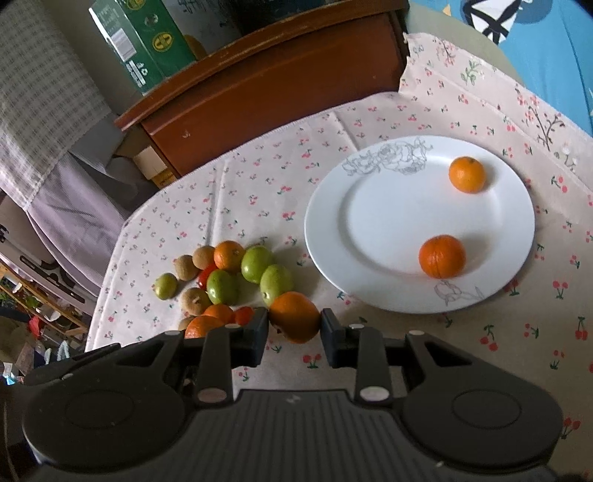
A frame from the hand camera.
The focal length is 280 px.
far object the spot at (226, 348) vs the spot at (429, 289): The spot at (429, 289).
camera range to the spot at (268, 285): 0.219 m.
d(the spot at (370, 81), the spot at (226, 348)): 0.438 m.
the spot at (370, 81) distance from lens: 0.367 m.
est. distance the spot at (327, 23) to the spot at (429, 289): 0.360 m.
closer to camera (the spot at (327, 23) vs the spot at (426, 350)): The spot at (426, 350).
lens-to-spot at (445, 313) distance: 0.166 m.
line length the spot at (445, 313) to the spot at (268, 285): 0.137 m.
